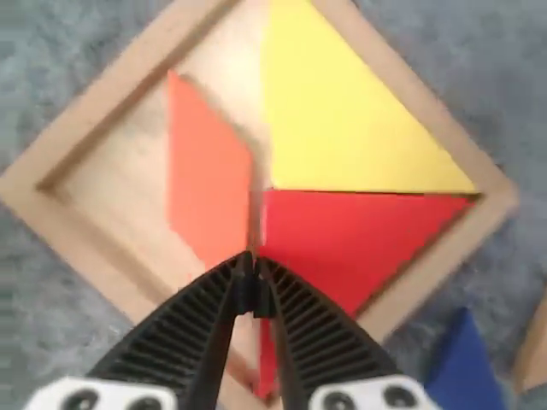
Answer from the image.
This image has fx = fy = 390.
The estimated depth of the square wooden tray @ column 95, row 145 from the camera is 13.1 centimetres.
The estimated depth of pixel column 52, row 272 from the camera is 13.1 centimetres.
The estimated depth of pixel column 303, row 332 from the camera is 9.1 centimetres.
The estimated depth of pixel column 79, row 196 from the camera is 12.9 centimetres.
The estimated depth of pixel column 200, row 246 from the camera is 13.2 centimetres.
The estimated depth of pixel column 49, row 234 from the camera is 12.5 centimetres.
